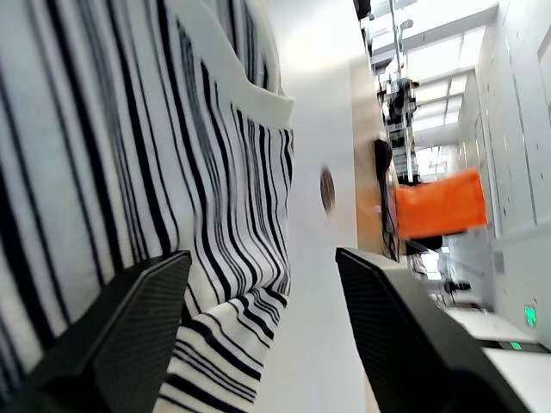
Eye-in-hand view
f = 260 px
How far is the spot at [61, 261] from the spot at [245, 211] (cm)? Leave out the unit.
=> 8.0
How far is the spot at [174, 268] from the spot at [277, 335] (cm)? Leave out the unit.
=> 8.5
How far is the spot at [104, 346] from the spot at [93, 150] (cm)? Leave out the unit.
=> 5.2
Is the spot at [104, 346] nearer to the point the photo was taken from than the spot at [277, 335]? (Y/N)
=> Y
